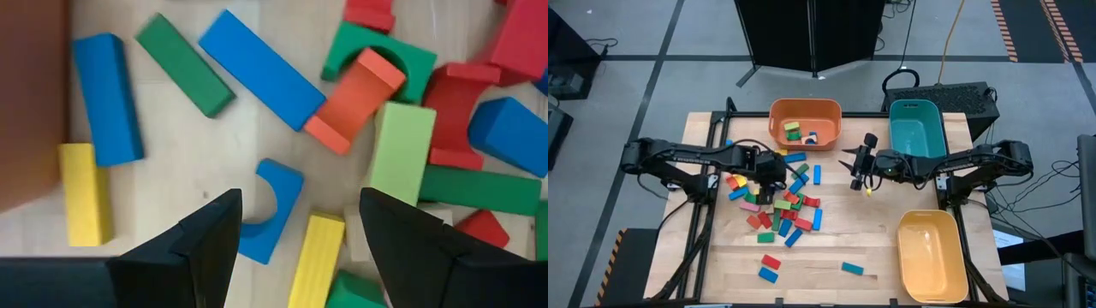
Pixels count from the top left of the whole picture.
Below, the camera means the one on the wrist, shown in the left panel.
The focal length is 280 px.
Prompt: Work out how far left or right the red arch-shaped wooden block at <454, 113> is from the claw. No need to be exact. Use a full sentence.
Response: The lateral shift required before the jaws line up with the red arch-shaped wooden block at <454, 113> is 10 cm to the right.

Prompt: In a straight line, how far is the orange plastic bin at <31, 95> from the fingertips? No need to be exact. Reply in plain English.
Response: Straight-line range from the fingertips to the orange plastic bin at <31, 95>: 19 cm.

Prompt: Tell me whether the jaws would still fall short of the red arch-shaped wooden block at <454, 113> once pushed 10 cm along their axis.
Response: no

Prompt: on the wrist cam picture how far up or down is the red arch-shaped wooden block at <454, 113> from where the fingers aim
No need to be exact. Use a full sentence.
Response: From the hand camera's perspective, the red arch-shaped wooden block at <454, 113> is offset from the gripper centerline by 2 cm up.

